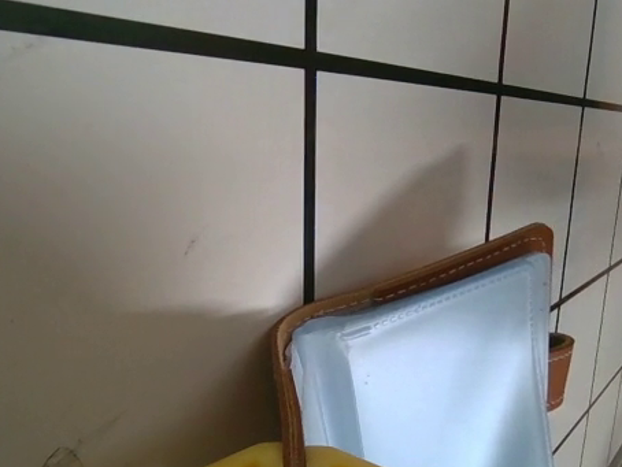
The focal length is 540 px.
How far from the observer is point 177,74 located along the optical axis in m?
0.094

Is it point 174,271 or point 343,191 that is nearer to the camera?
point 174,271

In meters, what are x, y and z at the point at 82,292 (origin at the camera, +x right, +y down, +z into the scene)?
(-0.036, 0.009, 0.084)

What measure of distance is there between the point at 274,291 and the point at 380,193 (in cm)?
4.4

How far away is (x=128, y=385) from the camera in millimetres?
92

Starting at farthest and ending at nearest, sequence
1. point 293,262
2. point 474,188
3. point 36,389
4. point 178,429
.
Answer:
point 474,188 → point 293,262 → point 178,429 → point 36,389

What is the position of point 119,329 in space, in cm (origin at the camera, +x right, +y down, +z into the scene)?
(-3.3, 1.6, 9.0)

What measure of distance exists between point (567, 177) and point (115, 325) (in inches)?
9.45

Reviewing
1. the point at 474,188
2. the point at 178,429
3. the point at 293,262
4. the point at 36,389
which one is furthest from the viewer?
the point at 474,188

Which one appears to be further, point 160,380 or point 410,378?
point 410,378

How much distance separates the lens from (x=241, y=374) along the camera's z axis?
11.3 centimetres

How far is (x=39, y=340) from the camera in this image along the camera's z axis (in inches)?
3.12

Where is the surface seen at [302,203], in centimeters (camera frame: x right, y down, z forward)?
(-0.2, -0.7, 12.2)

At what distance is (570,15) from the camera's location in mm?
238

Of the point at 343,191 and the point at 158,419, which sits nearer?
the point at 158,419

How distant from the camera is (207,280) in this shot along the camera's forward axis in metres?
0.103

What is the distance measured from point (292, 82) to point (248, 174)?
0.022 metres

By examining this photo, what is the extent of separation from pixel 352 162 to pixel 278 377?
0.056 m

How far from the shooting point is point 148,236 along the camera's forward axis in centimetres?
9.2

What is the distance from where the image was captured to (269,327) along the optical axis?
118 millimetres

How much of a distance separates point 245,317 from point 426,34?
94mm

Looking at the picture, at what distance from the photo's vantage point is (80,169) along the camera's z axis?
0.082 m

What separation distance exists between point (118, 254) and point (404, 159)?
0.089m
